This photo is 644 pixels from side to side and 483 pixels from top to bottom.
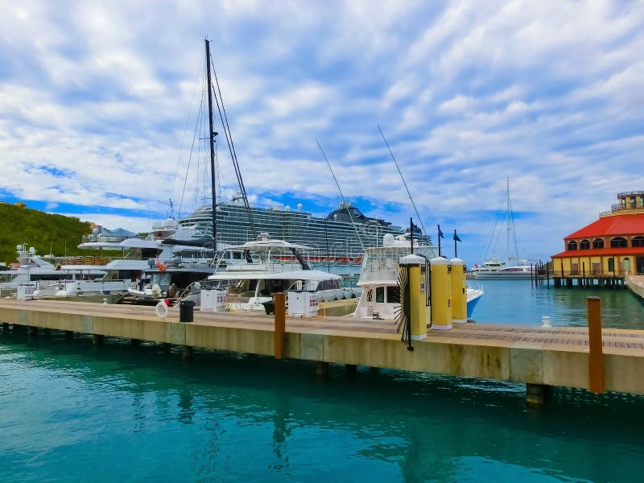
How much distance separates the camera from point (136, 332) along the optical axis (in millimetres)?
18344

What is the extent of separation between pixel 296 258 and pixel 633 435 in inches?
948

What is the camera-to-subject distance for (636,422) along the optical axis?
1080 cm

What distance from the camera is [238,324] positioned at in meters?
17.2

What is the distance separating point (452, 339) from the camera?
12.6 metres

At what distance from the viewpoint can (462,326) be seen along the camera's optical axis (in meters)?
15.1

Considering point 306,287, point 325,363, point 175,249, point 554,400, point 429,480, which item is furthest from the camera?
point 175,249

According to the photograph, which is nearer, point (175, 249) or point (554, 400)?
point (554, 400)

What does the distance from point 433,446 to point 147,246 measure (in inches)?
1477

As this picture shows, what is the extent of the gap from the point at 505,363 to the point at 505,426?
4.70ft

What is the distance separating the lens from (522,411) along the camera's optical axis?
1159 centimetres

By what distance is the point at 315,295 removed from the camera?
20.2 metres

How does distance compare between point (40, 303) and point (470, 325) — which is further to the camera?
point (40, 303)

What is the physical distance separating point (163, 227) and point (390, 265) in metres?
32.8

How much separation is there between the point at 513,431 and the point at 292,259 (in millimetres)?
23990

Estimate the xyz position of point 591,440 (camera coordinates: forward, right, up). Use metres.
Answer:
(9.90, 5.80, -4.29)

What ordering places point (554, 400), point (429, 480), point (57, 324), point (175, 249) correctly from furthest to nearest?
point (175, 249), point (57, 324), point (554, 400), point (429, 480)

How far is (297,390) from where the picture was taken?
46.4 ft

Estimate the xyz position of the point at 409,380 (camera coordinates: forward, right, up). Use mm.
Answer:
(14977, 2844, -4522)

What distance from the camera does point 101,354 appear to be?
67.7ft

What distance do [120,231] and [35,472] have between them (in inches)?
1505

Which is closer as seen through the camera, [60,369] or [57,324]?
[60,369]

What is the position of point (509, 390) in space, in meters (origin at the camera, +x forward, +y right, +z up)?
(13.47, 5.51, -4.35)
